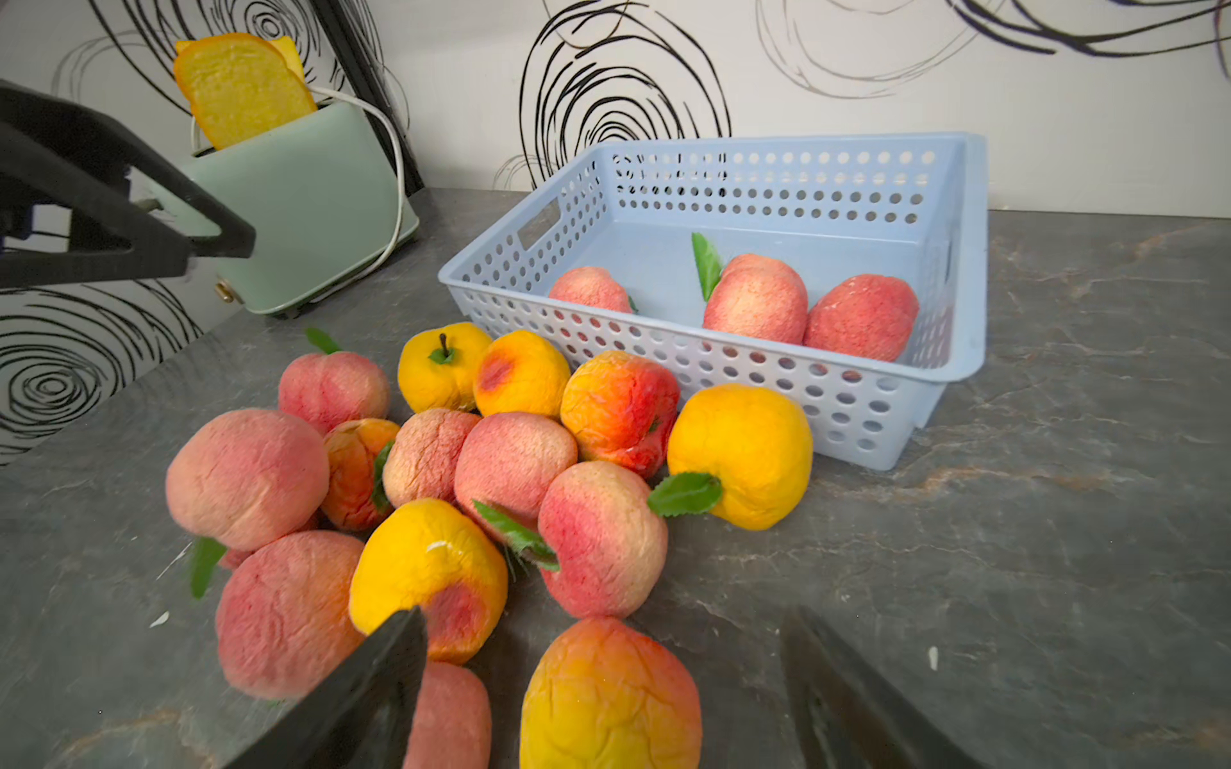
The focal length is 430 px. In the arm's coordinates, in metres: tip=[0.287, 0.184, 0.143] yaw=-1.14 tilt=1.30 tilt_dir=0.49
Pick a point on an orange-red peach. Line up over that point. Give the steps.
Orange-red peach: at (611, 700)
Where the gripper would land: (654, 714)
Gap right in the picture ~ -0.014 m
Gap up in the picture ~ 0.003 m
Picture right, in the arm's axes = (cos(yaw), sin(yaw)) = (cos(-1.14), sin(-1.14)) = (0.418, -0.909)
Picture up, in the arm's axes = (-sin(yaw), cos(yaw)) = (0.909, 0.418)
Move = gap right * picture right + gap up * picture up = -0.014 * (0.418, -0.909) + 0.003 * (0.909, 0.418) = (-0.003, 0.014) m
Goal = tip + move = (0.287, 0.184) + (-0.003, 0.014) = (0.284, 0.198) m
Length of the move = sqrt((-0.003)**2 + 0.014**2) = 0.014 m
Lined up to begin with (within 0.02 m)? 0.014 < 0.02, so yes
